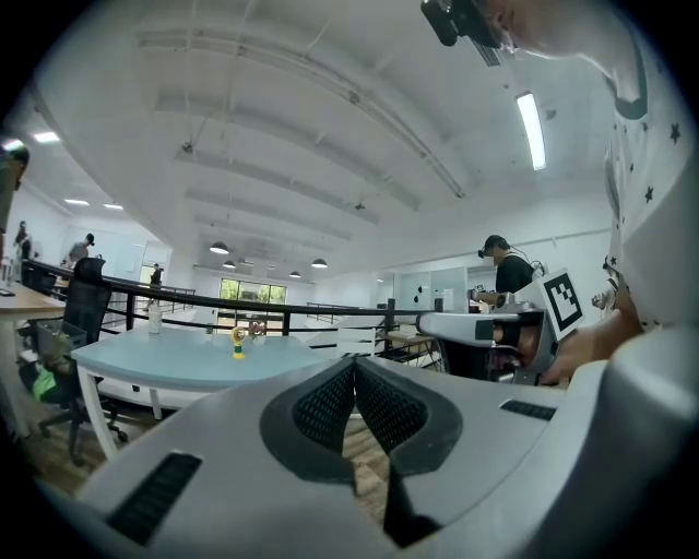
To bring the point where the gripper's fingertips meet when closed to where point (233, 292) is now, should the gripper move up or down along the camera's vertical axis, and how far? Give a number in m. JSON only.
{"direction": "down", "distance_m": 0.513}

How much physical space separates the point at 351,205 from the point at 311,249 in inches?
121.28

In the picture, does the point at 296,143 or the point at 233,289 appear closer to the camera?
the point at 296,143

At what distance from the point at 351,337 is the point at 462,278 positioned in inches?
178.33

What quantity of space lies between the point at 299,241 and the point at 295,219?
125.4 cm

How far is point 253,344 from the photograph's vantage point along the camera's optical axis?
3.091 ft

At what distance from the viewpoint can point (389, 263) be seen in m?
4.90

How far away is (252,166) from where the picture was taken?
280.8 cm

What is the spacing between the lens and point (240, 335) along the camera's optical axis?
72.1 cm

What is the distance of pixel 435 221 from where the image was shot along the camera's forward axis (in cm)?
370.2

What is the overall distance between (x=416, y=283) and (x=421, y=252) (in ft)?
6.36

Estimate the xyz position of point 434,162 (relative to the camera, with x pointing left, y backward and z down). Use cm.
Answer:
(-133.9, -215.4, -185.4)

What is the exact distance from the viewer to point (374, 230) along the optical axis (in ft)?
18.09

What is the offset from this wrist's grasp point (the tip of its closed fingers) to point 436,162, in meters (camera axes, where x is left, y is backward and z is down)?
(-1.365, -2.033, -1.905)

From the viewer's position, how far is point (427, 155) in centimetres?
206.4

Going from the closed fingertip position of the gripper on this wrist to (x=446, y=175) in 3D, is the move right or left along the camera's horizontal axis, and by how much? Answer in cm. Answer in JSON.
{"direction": "right", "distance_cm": 167.0}

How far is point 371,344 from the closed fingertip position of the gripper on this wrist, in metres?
1.52

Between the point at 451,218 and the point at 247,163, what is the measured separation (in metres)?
4.60

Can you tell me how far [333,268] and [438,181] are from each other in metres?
5.23

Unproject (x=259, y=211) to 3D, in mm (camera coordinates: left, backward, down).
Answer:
(2618, -4251, -1939)

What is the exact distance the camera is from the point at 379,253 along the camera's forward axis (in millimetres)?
5246

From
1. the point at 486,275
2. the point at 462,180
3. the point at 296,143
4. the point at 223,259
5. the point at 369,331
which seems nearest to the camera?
the point at 369,331

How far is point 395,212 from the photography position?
443.4cm

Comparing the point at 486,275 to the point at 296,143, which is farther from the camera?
the point at 486,275

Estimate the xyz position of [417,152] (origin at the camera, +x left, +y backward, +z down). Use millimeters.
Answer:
(-1026, -2051, -1913)

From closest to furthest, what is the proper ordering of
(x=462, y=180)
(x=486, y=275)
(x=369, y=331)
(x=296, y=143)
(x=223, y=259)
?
(x=369, y=331) < (x=296, y=143) < (x=462, y=180) < (x=486, y=275) < (x=223, y=259)

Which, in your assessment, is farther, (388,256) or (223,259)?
(223,259)
